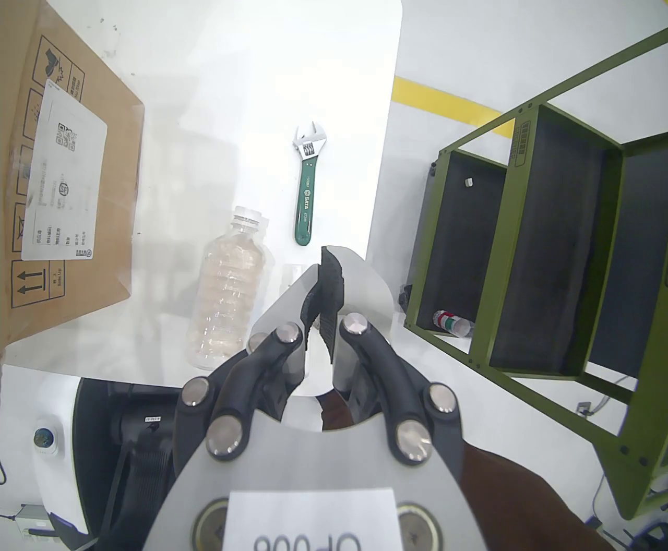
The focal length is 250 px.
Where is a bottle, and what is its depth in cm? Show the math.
Location: (233, 263)
Opposite edges: (199, 282), (255, 294)
Size in pixels = √((255 − 199)² + (294 − 282)²) = 57 px
Physical size ≈ 7.2 cm
Depth = focal length × physical size / size in pixels = 250 × 7.2 / 57 = 31.6 cm
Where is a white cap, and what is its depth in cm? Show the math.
Location: (244, 217)
Opposite edges: (233, 213), (260, 220)
Size in pixels = √((260 − 233)² + (220 − 213)²) = 28 px
Physical size ≈ 3.4 cm
Depth = focal length × physical size / size in pixels = 250 × 3.4 / 28 = 30.4 cm
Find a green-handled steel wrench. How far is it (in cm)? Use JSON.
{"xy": [309, 146], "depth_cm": 31.5}
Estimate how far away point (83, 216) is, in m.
0.217
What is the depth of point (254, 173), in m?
0.313
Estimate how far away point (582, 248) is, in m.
0.644
